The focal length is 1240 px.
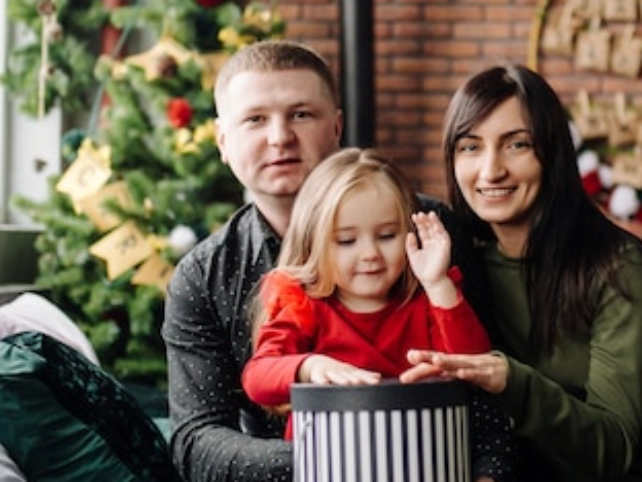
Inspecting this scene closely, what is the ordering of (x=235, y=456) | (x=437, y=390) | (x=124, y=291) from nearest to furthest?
(x=437, y=390)
(x=235, y=456)
(x=124, y=291)

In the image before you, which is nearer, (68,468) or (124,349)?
(68,468)

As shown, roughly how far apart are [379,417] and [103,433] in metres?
0.78

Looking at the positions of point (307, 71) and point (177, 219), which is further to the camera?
point (177, 219)

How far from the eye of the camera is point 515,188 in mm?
2106

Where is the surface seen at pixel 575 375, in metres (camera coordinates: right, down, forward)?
(0.42, 0.22, 2.04)

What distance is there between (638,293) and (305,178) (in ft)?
1.98

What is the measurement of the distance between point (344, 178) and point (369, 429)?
43 centimetres

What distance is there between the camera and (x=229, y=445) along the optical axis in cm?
201

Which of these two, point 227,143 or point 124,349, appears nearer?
point 227,143

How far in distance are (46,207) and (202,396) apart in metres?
2.35

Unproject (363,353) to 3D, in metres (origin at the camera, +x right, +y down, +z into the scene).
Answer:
(0.07, 0.17, 1.91)

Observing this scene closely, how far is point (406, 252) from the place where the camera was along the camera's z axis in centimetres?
190

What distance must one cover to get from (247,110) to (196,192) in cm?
224

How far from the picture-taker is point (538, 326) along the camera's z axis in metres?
2.08

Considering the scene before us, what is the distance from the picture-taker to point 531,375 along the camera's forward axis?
1803mm

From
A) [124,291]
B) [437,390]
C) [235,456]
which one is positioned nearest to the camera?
[437,390]

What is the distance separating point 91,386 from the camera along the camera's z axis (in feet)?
7.62

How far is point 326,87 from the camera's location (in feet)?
7.31

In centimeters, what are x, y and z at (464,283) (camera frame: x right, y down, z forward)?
(24, 7, 210)

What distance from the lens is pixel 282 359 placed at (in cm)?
182

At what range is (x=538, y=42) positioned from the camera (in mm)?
5093

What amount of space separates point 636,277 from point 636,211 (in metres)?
3.00
